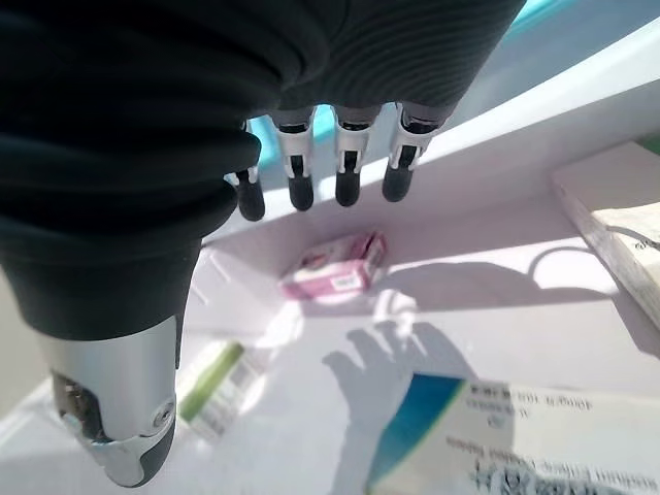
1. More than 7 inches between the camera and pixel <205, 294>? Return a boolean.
true
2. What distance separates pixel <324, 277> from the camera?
Its depth is about 11.2 inches.
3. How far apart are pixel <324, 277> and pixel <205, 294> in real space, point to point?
They're about 4.2 inches apart.
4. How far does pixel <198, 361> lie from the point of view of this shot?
Roughly 10.3 inches.
